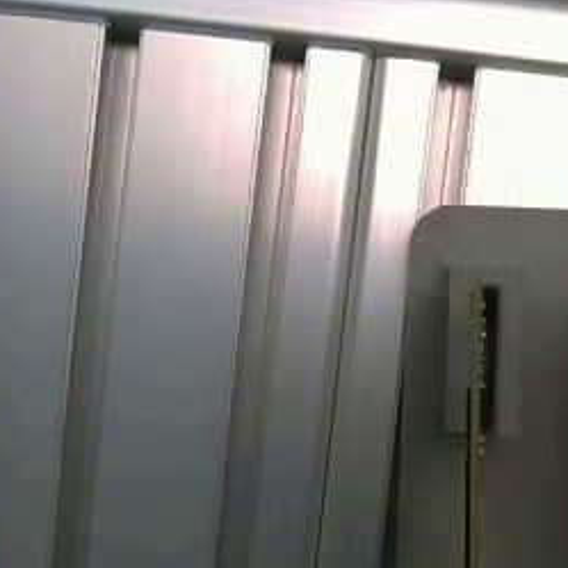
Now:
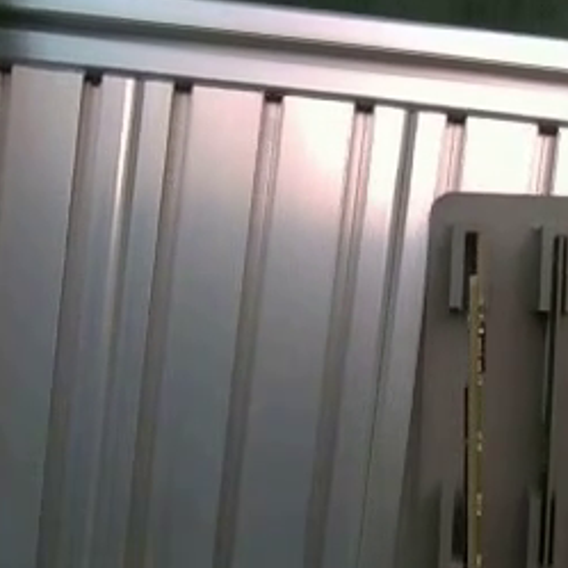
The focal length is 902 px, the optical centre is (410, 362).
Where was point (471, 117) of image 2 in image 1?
[485, 68]
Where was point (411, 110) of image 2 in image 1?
[375, 55]
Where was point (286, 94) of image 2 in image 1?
[146, 27]
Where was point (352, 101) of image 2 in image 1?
[267, 39]
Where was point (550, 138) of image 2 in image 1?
out of view
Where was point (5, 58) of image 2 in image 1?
out of view
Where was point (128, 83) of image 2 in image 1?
out of view
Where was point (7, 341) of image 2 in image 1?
out of view
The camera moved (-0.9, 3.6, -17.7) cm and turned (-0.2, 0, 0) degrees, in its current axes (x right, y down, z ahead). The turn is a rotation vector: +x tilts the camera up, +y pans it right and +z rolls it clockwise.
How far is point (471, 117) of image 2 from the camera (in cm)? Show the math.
In image 1: (485, 68)
Lens distortion: small
Corrected for the turn = (485, 68) rotated by (0.2, 0, 0) degrees = (485, 65)
Parallax in y = 65 − 117 = -52 px
Pixels from centre = 65 − 362 = -297 px
Depth = (focal length × move down − pixels from centre × move ahead) ÷ parallax = (902 × 3.6 − (-297) × (-17.7)) ÷ (-52) = (3247.2 − 5256.9) ÷ (-52) = -2009.7 ÷ (-52) = 38.6 cm
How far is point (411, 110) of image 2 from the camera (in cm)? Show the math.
In image 1: (375, 55)
Lens distortion: small
Corrected for the turn = (375, 55) rotated by (0.2, 0, 0) degrees = (375, 51)
Parallax in y = 51 − 110 = -59 px
Pixels from centre = 51 − 362 = -311 px
Depth = (focal length × move down − pixels from centre × move ahead) ÷ parallax = (902 × 3.6 − (-311) × (-17.7)) ÷ (-59) = (3247.2 − 5504.7) ÷ (-59) = -2257.5 ÷ (-59) = 38.3 cm
